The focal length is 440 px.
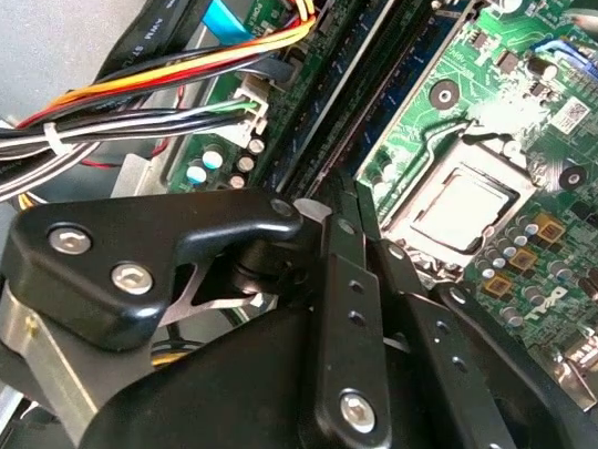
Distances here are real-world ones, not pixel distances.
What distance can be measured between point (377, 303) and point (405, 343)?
1.1 centimetres

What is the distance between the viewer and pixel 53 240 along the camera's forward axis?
0.239 ft

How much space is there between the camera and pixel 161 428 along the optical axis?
0.057m

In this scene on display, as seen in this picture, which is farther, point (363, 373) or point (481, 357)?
point (481, 357)

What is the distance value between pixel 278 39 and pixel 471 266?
14.7cm

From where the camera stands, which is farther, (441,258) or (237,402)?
(441,258)

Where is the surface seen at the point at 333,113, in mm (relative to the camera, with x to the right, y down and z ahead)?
(13, -42, 166)

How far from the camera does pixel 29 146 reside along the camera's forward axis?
11.9 centimetres

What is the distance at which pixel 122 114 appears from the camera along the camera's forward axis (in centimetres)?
12.2

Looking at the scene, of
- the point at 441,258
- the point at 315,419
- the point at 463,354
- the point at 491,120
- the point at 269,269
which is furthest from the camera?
the point at 441,258

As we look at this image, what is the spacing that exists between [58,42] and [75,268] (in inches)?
5.69

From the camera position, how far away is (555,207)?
199 millimetres

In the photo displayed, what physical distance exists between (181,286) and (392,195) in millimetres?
120

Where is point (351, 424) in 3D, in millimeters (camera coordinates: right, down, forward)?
(8, 29, 63)

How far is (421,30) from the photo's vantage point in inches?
5.83

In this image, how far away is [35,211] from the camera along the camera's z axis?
77 mm

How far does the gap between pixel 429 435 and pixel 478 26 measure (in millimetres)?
144

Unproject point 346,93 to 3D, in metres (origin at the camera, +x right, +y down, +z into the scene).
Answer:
(0.018, -0.049, 0.163)

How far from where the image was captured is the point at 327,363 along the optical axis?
0.233 ft

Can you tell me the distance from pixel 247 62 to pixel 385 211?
101 mm

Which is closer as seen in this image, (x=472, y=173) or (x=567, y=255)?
(x=472, y=173)

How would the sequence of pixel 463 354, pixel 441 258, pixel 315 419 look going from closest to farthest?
1. pixel 315 419
2. pixel 463 354
3. pixel 441 258

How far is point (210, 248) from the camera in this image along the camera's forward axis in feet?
0.326
